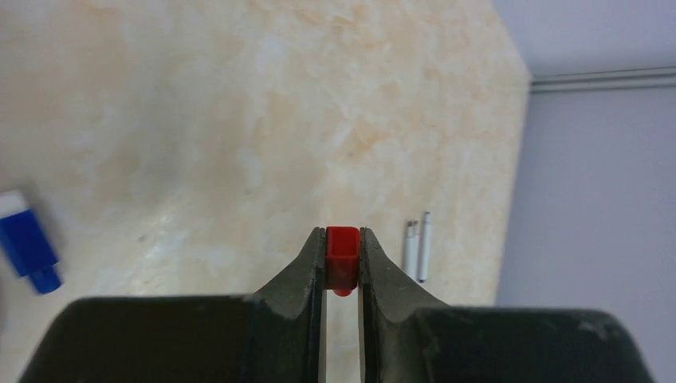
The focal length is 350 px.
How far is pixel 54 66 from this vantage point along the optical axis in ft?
0.436

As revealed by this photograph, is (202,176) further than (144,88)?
Yes

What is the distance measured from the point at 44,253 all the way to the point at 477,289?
598mm

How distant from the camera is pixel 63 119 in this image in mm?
137

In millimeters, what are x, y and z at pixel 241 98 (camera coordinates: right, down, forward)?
(-59, -54, 198)

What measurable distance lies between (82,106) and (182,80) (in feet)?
0.149

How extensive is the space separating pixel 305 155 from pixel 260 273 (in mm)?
85

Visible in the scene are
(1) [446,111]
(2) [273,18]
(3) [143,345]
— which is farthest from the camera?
(1) [446,111]

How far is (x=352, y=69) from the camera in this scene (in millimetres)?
270

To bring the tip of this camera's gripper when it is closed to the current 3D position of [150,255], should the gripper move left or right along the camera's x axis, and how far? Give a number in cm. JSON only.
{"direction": "left", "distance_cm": 9.7}

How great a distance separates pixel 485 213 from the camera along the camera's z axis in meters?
0.577

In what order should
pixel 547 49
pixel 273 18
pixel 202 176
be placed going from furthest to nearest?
pixel 547 49 → pixel 273 18 → pixel 202 176

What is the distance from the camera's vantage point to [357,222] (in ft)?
0.987

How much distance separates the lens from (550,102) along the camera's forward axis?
742 mm

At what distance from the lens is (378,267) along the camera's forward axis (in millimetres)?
98

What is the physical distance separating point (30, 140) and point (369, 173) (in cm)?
22.6

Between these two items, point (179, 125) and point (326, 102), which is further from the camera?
point (326, 102)

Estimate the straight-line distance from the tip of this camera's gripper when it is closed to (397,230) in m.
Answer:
0.217

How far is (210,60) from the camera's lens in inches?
7.12

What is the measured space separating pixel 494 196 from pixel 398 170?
34.0 centimetres

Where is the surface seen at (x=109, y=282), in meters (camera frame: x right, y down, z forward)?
(-0.108, 0.042, 0.158)

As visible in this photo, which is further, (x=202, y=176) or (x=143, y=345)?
(x=202, y=176)

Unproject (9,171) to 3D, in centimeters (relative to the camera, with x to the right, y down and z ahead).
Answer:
(-12.5, -0.7, 12.7)

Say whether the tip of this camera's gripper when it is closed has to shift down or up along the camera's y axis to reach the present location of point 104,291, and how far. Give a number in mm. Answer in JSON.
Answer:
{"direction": "down", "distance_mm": 27}

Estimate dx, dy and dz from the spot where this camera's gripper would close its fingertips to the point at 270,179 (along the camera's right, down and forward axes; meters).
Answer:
(-0.047, -0.027, 0.073)

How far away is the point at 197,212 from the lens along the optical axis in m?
0.187

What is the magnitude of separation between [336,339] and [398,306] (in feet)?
0.834
